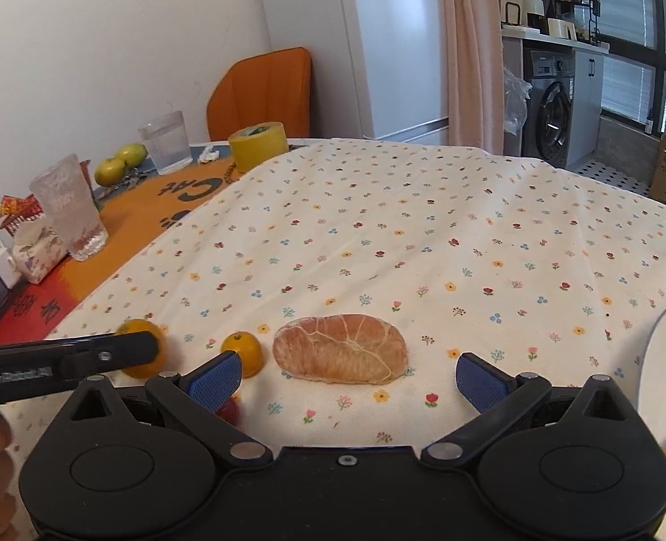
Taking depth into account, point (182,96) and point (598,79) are 243.0 cm apart.
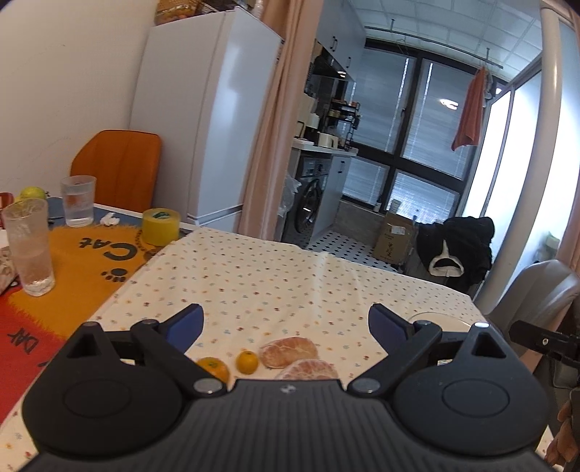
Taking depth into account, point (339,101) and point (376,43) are 86.0 cm apart.
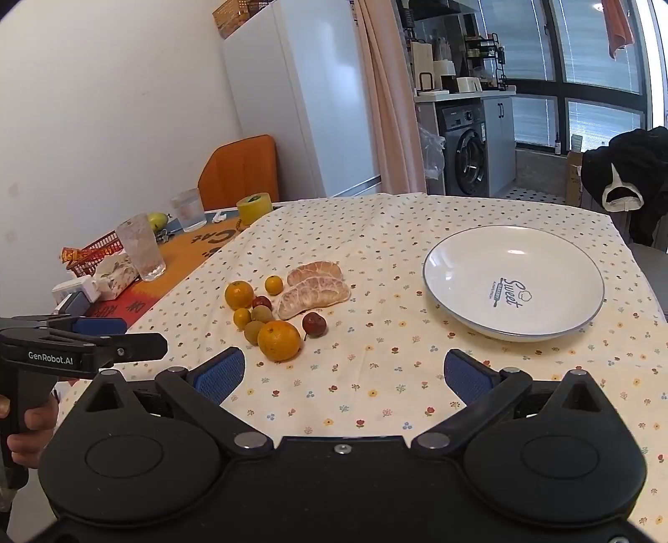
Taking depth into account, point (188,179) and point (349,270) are 120.2 cm apart.
